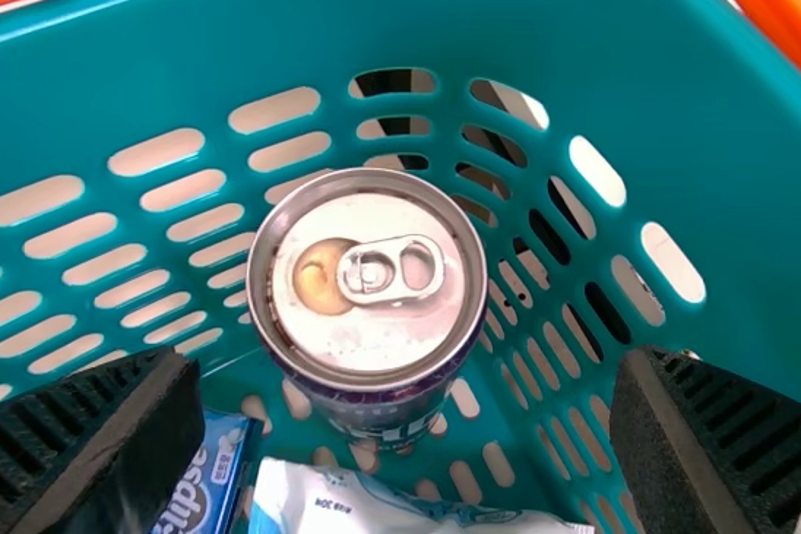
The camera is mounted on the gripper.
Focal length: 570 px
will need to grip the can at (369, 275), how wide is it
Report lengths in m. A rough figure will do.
My estimate is 0.06m.

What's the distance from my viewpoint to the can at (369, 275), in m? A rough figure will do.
Close to 0.13m.

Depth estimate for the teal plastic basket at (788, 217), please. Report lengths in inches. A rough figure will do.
Somewhere near 4in.

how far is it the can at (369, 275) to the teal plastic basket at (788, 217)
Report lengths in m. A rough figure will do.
0.09m

